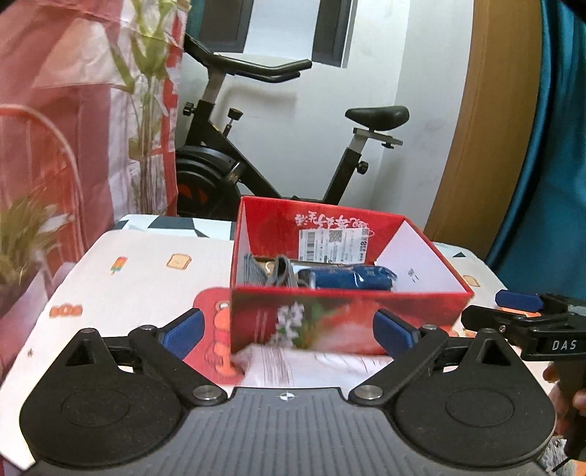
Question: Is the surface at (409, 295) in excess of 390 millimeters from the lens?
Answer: no

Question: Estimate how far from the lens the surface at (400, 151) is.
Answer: about 1076 millimeters

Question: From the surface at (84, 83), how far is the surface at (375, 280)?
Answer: about 561 millimeters

